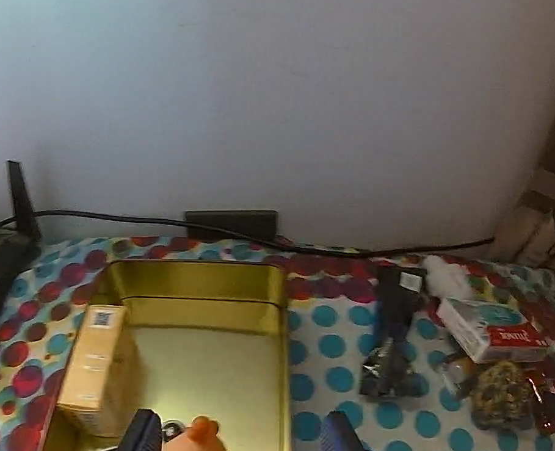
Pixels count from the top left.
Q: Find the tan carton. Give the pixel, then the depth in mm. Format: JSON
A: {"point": [97, 367], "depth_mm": 211}
